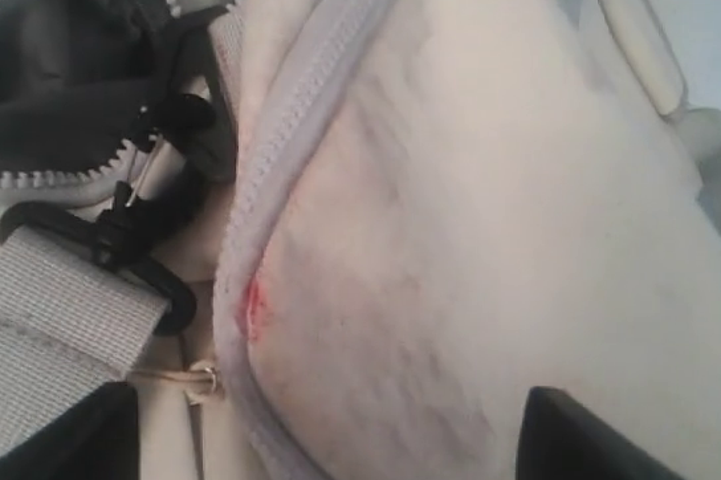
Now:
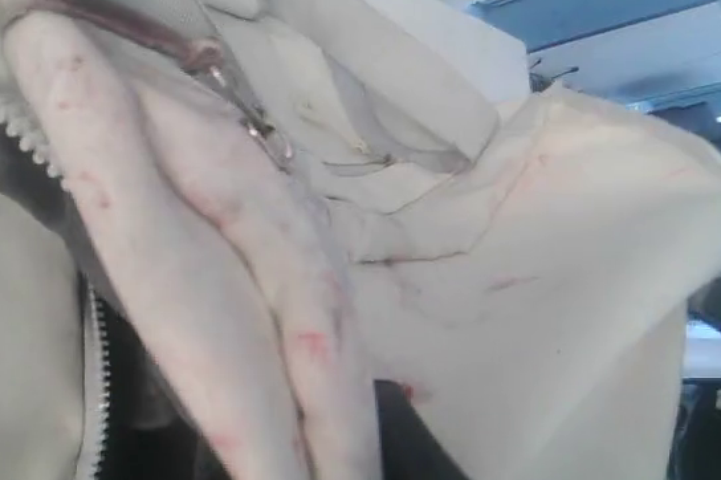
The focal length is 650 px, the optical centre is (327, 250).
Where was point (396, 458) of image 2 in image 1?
on the gripper
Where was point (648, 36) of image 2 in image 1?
out of view
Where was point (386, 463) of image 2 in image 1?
on the gripper
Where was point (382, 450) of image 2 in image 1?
on the gripper
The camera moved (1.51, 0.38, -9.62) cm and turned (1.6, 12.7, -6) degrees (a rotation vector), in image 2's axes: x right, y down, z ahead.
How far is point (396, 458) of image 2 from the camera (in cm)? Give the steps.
In image 1: it moves with the camera, so can't triangulate
Estimated depth ~ 9.0 cm
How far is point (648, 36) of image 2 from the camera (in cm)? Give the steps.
In image 1: out of view, so can't triangulate
Estimated depth ~ 216.0 cm
